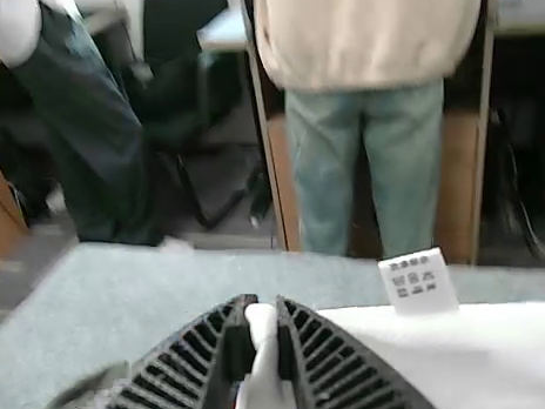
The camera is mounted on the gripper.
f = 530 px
Which is closer to the camera if you compare the spot at pixel (372, 214) and the spot at pixel (529, 49)? The spot at pixel (372, 214).
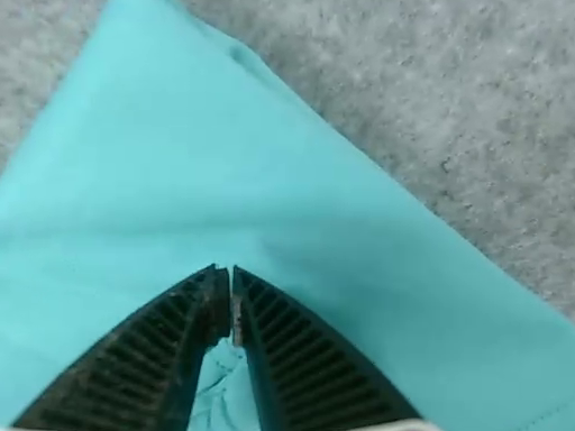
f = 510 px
Which is closer to the camera if you compare the spot at pixel (481, 165) and the spot at pixel (154, 332)? The spot at pixel (154, 332).
